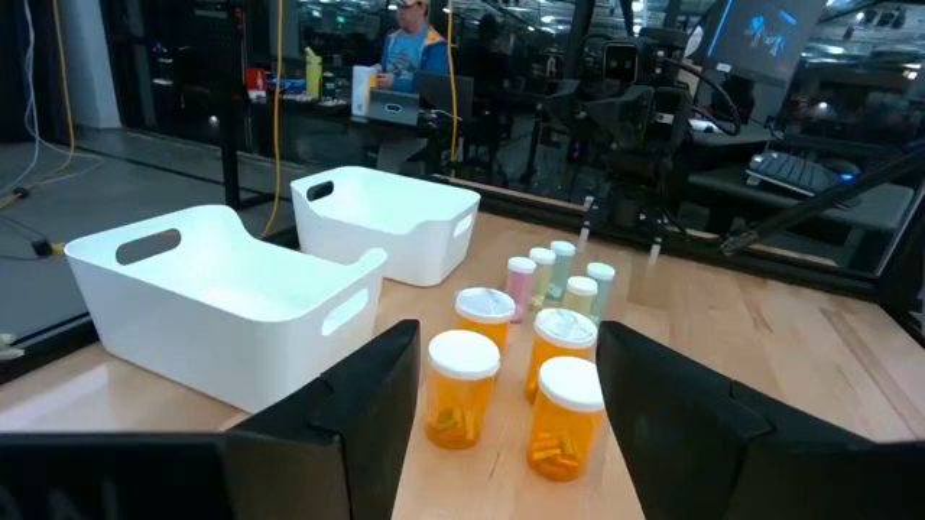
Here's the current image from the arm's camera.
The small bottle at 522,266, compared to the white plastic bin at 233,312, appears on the right side in the image.
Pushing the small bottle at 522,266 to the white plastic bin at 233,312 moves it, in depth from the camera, closer
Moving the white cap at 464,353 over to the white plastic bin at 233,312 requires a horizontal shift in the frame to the left.
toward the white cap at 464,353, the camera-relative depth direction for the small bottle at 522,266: closer
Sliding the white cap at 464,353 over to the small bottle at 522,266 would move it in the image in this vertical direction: up.
